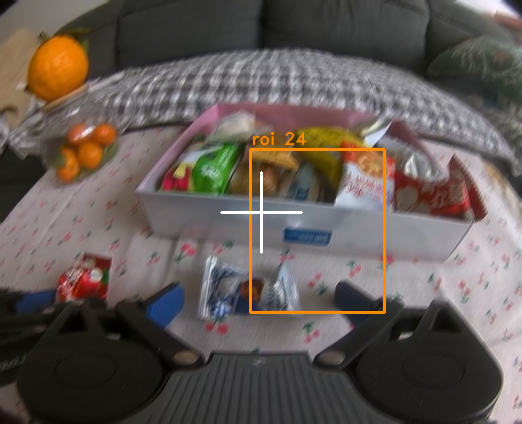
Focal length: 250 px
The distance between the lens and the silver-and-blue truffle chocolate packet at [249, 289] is 5.3 in.
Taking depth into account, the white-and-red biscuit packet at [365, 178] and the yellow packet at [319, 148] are 2.1 in apart.
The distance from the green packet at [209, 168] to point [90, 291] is 5.0 in.
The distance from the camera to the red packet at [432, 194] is 5.7 in.
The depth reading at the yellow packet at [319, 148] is 8.0 in.
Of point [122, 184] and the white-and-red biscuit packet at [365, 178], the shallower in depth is the white-and-red biscuit packet at [365, 178].
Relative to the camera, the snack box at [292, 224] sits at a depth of 6.2 in.
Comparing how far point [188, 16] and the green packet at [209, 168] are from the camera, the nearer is the green packet at [209, 168].
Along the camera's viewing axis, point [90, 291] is 5.3 in out.
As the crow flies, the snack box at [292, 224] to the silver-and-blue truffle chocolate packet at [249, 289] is 2.0 in.
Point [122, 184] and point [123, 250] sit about 4.4 in from each other.
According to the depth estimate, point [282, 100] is 12.6 in from the camera.
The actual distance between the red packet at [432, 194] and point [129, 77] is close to 32.2 in.
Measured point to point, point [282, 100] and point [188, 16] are 27.0 in apart.
